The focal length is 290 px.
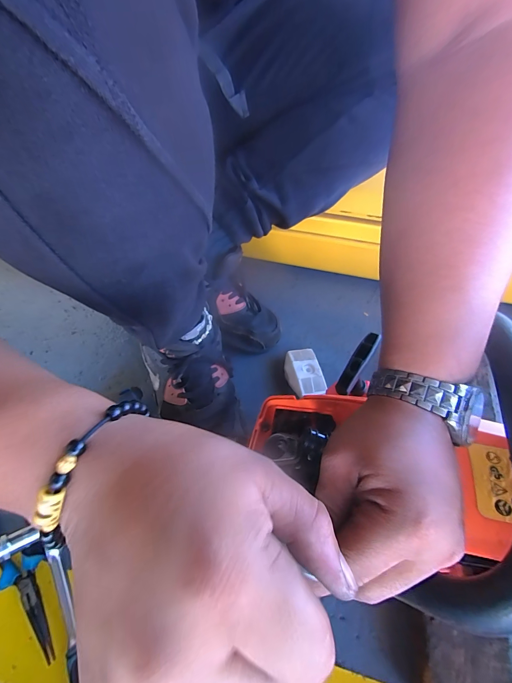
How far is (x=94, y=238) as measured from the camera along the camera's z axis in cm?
15.4

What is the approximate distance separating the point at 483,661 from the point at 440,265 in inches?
15.50

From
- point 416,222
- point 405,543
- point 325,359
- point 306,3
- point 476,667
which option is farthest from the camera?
point 325,359

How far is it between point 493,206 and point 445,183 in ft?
0.095

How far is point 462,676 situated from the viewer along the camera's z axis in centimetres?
28.2

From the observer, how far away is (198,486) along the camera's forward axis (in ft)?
0.348

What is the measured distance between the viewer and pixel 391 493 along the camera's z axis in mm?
149

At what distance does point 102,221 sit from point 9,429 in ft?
0.348

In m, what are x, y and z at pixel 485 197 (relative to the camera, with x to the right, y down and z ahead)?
(0.126, -0.079, 0.162)

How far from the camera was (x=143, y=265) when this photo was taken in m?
0.191

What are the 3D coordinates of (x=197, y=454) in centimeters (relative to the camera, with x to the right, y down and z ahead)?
(-2.4, 4.5, 11.8)

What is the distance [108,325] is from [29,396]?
44.0 centimetres

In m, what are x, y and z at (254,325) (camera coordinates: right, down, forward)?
(-0.003, -0.027, 0.479)

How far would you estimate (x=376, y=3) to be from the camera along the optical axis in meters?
0.318

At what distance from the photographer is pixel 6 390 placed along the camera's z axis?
142 millimetres

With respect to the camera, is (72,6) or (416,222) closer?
(72,6)

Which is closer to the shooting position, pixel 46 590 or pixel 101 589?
pixel 101 589

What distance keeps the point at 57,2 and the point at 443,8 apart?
8.04 inches

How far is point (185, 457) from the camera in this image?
11.7 centimetres

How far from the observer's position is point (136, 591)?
0.296ft

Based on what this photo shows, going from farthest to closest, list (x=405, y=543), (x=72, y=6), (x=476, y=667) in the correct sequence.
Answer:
1. (x=476, y=667)
2. (x=405, y=543)
3. (x=72, y=6)

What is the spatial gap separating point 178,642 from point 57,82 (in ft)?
0.586

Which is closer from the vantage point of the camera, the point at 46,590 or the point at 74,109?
the point at 74,109
